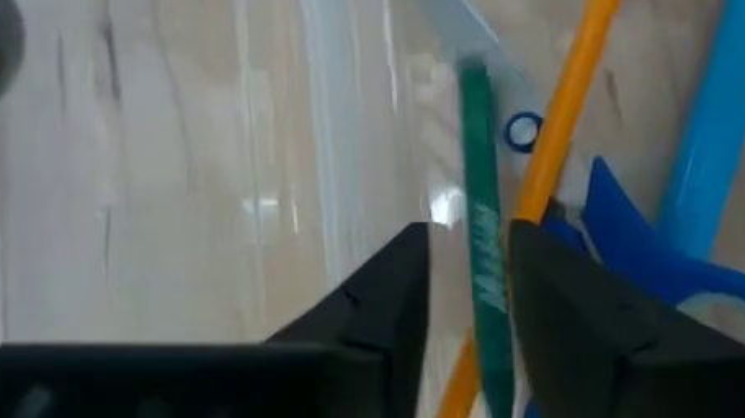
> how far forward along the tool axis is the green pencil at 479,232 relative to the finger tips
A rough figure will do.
Approx. 23 mm
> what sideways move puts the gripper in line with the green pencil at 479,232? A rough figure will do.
Right 4 mm
